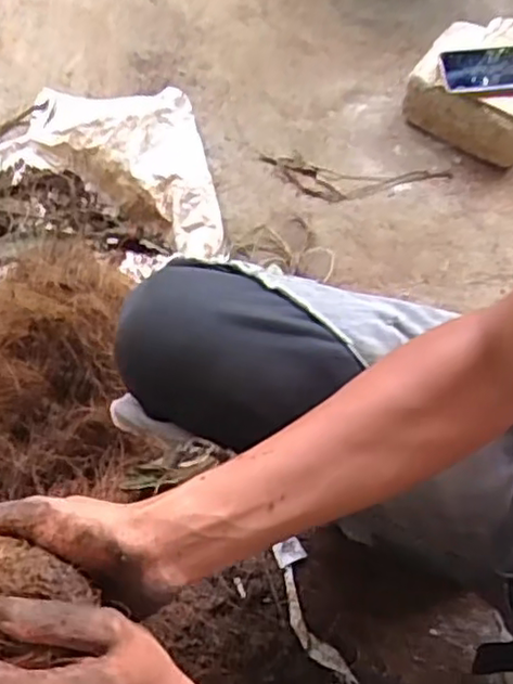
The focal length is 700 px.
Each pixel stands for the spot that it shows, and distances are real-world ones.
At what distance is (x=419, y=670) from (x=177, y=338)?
48.7 centimetres

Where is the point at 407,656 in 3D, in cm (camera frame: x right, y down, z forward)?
(16.0, 33.5, 71.9)

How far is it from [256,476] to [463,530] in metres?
0.186

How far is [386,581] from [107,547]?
1.524 ft

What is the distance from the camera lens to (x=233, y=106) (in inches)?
42.10

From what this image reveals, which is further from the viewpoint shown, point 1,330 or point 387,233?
point 387,233

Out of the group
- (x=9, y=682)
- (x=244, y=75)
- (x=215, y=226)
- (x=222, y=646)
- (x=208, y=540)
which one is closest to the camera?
(x=9, y=682)

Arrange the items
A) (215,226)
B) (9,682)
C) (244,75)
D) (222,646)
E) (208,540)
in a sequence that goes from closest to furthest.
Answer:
(9,682)
(208,540)
(222,646)
(215,226)
(244,75)

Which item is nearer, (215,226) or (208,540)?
(208,540)

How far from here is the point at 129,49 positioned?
112.8 centimetres

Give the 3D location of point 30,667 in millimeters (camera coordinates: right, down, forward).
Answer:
(-110, 160, 338)

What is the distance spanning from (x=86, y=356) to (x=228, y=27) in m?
0.651

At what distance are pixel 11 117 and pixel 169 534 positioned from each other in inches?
34.31

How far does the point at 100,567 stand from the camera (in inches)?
14.95

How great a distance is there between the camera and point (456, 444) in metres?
0.423

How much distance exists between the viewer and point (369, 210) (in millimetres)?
988

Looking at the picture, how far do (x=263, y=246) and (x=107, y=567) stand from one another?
2.127ft

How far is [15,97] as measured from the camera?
1.090 m

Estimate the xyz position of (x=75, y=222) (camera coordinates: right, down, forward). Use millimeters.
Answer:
(-243, -158, 972)

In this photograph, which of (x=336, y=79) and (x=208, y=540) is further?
(x=336, y=79)

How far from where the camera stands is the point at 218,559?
39.7 centimetres

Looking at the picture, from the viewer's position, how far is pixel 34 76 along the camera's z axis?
3.613 ft

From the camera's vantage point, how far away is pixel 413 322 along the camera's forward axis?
0.493 meters
